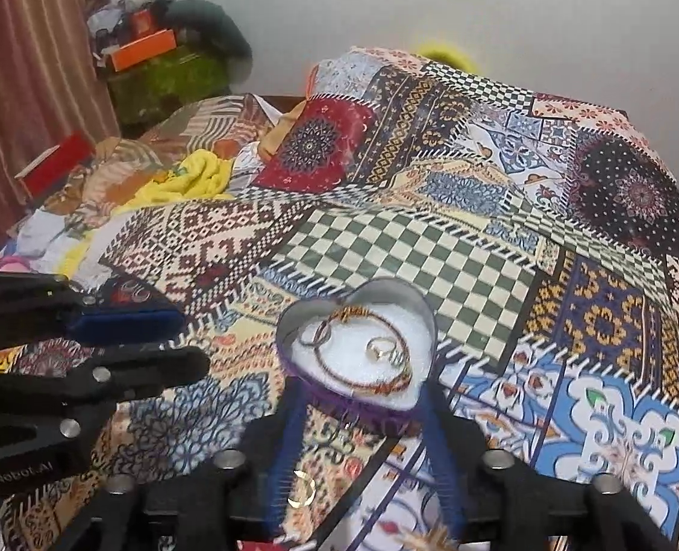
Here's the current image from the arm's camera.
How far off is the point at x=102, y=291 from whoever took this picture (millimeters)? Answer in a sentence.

The point at x=102, y=291 appears at a camera distance of 309 mm.

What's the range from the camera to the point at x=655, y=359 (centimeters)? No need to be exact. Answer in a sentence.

Looking through the camera, the point at x=655, y=359 is about 22 cm away.

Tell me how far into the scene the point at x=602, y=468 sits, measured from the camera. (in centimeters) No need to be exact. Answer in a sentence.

The estimated depth of the point at x=602, y=468 from the camera is 16 cm.

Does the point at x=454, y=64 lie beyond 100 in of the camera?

No

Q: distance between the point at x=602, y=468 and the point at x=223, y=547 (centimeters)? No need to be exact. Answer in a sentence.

Taking depth into account, the point at x=602, y=468 and the point at x=223, y=547 are 23 cm apart.

